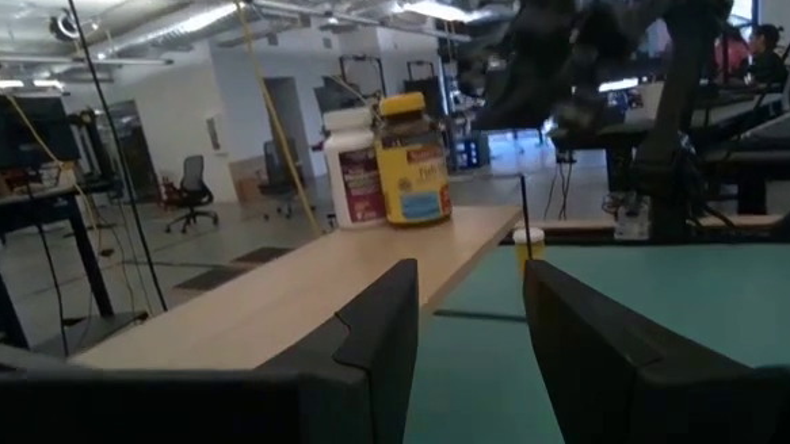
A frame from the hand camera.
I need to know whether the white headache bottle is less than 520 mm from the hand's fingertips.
yes
